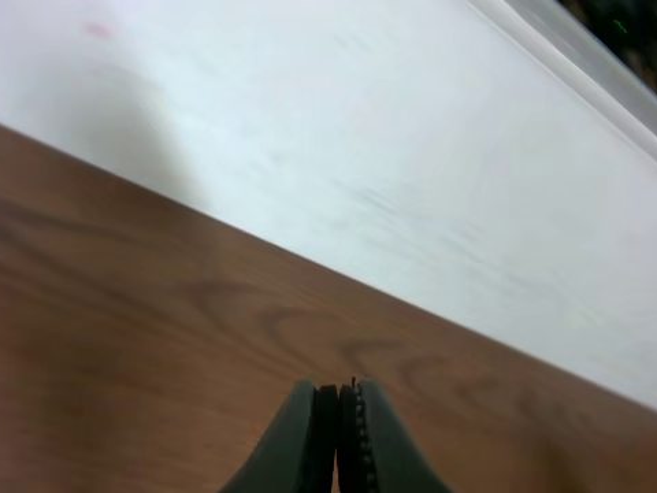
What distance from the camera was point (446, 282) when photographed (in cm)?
60.2

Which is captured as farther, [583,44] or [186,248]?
[186,248]

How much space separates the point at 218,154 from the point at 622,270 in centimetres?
49.9

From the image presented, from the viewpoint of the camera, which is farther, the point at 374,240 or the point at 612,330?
the point at 612,330

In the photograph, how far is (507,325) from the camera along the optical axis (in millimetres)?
684

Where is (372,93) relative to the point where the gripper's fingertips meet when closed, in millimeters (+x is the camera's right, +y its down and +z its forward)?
(37, -163, 281)

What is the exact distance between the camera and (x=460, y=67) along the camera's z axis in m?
0.348

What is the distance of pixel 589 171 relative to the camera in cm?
41.9

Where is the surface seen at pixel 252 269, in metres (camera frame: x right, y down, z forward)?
(-0.090, 0.027, 0.534)

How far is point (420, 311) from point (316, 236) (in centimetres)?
21.9

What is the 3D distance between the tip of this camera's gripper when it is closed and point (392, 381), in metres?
0.503

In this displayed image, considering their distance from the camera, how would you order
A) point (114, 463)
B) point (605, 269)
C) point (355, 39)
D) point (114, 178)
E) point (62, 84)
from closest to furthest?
point (355, 39)
point (114, 463)
point (62, 84)
point (114, 178)
point (605, 269)

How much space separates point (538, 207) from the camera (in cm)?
46.6

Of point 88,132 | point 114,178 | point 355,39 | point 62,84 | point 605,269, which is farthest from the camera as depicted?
point 605,269

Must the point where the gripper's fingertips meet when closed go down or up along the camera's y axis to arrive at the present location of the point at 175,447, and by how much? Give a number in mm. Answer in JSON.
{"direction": "down", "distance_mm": 148}

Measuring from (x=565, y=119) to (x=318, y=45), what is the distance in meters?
0.219

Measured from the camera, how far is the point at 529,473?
629mm

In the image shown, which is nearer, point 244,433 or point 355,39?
point 355,39

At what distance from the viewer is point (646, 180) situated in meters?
0.420

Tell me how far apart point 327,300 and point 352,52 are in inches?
12.46

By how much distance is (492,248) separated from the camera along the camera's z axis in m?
0.532

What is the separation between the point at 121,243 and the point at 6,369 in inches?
5.95

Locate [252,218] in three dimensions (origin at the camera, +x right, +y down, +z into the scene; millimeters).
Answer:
(-90, -33, 531)

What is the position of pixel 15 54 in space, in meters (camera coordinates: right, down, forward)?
(-0.268, -0.165, 0.382)

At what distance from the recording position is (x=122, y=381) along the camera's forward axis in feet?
1.324

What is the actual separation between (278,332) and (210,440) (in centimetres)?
13.7

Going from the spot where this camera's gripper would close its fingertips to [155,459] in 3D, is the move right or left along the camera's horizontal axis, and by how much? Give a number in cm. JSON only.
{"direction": "left", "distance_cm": 15.3}
